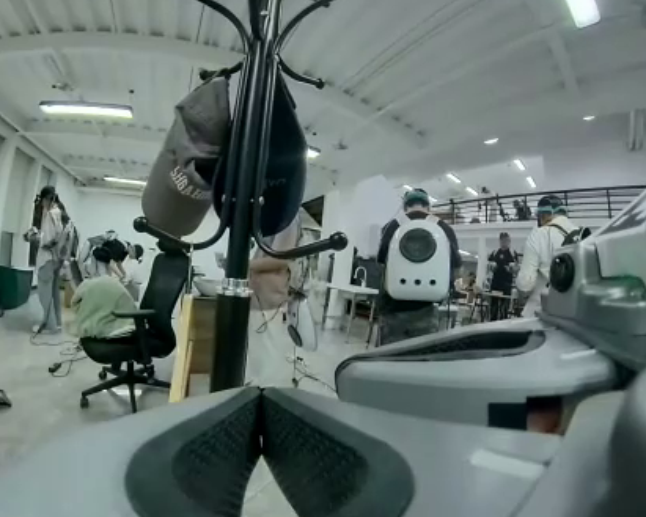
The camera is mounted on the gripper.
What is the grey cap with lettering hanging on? A black coat stand
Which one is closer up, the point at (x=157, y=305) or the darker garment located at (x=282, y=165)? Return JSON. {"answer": "darker garment located at (x=282, y=165)"}
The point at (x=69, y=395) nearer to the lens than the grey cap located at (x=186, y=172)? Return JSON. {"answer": false}
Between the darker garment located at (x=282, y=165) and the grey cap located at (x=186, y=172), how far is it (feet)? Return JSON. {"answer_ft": 0.5}
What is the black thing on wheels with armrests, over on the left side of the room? Chair
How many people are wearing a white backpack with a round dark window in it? One
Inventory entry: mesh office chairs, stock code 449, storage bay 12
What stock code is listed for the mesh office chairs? 449
